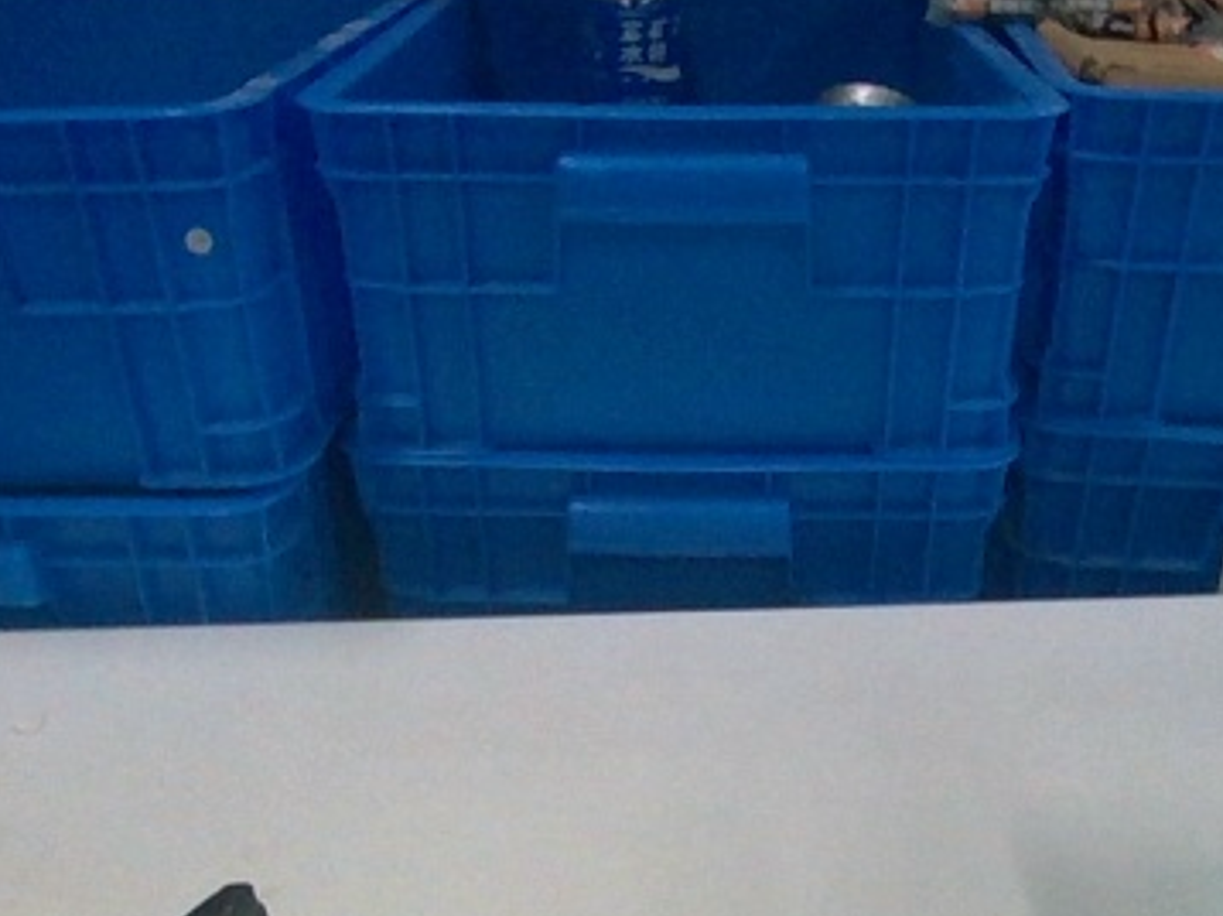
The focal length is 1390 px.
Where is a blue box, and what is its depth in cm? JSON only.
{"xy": [753, 268], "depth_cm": 59.0}
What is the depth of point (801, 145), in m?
0.559
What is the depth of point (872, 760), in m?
0.523
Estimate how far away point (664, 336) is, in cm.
60.6
